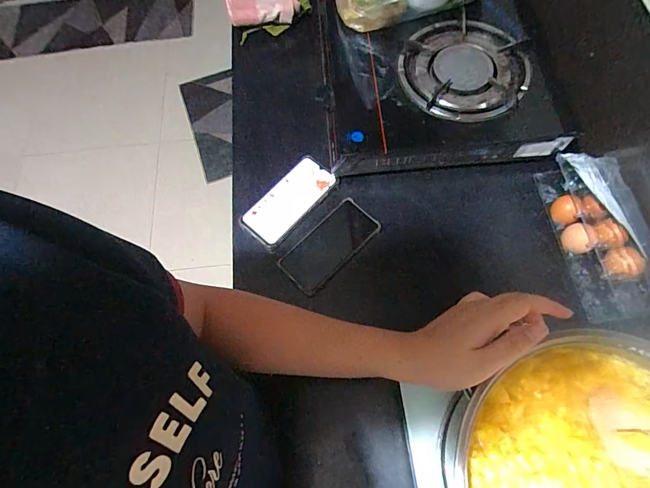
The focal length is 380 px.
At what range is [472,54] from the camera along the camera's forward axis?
1.987 feet

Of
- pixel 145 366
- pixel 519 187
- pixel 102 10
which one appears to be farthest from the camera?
pixel 102 10

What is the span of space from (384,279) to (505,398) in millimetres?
257

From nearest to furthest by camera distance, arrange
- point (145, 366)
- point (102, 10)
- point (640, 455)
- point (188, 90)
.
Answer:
point (145, 366)
point (640, 455)
point (188, 90)
point (102, 10)

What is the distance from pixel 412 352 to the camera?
1.121ft

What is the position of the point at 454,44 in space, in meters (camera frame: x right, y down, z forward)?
(0.210, -0.323, 0.612)

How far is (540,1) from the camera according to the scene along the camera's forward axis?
0.578 m

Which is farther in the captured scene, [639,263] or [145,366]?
[639,263]

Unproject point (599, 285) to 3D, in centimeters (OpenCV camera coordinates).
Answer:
(39.2, 5.9, 53.6)

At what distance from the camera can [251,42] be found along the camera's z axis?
80.2cm

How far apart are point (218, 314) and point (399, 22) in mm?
574

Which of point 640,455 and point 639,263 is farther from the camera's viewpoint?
point 639,263

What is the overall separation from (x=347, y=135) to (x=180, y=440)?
1.521 ft

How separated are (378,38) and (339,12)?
8.2 centimetres

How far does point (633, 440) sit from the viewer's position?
0.316m

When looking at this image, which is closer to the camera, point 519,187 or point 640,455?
point 640,455

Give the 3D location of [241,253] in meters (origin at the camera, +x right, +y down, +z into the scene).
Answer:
(-0.130, 0.016, 0.597)

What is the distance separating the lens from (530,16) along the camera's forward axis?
1.908 ft

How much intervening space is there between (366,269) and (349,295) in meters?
0.049

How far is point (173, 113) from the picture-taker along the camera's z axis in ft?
5.787

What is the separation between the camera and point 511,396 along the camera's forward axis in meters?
0.366

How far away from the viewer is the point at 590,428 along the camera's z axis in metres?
0.353

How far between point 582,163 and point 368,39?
1.340 ft
